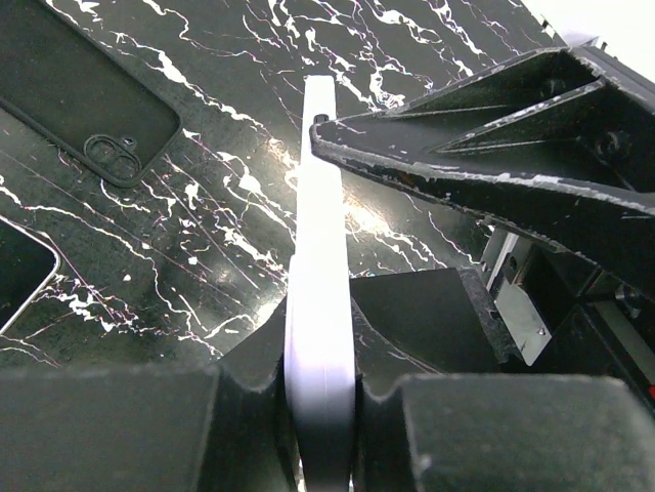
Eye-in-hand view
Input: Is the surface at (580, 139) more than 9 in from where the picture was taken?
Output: no
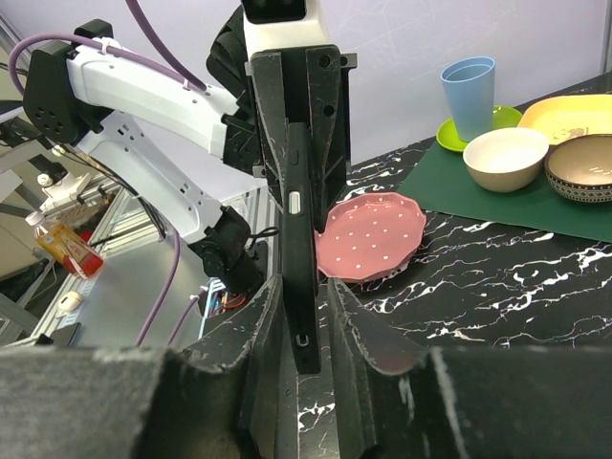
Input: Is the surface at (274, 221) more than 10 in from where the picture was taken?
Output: yes
